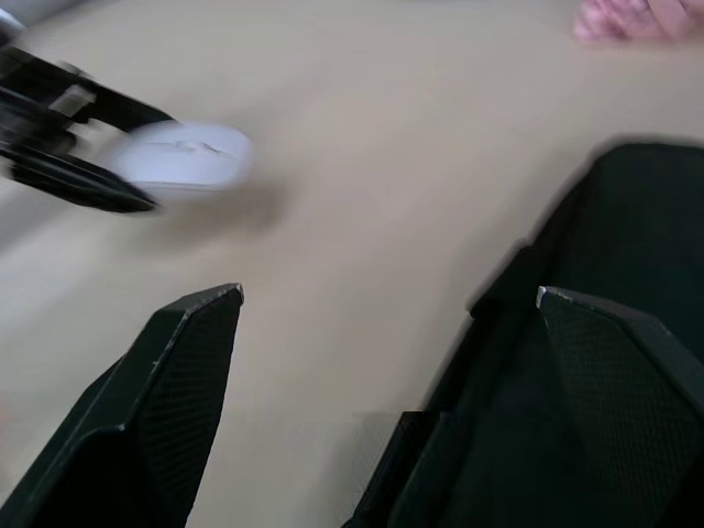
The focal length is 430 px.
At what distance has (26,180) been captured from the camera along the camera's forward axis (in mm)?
230

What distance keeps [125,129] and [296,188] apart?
117mm

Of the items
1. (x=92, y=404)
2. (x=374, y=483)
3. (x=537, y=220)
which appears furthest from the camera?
(x=537, y=220)

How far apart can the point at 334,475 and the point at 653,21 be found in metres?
0.377

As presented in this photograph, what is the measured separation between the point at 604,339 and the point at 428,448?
101mm

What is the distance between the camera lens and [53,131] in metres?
0.235

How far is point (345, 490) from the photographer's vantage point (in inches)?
6.47

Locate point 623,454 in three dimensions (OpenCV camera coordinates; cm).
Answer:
(4.5, 3.2, 7.1)

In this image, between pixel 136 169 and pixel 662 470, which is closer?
pixel 662 470

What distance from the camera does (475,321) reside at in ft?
0.635

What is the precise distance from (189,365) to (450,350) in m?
0.141

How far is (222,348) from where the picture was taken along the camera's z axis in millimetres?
89

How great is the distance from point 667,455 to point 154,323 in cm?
8.1

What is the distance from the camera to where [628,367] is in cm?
7.0

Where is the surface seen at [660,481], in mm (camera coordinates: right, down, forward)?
(45, 32, 63)

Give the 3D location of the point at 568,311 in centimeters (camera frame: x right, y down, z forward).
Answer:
(4.6, 1.0, 9.0)

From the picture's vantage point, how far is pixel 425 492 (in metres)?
0.150

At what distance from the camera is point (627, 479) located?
0.070 m

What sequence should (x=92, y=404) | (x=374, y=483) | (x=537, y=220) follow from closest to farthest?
(x=92, y=404)
(x=374, y=483)
(x=537, y=220)

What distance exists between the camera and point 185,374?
0.069 metres

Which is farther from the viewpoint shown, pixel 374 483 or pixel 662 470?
pixel 374 483

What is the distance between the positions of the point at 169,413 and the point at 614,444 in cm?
7.3

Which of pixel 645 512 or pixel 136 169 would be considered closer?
pixel 645 512
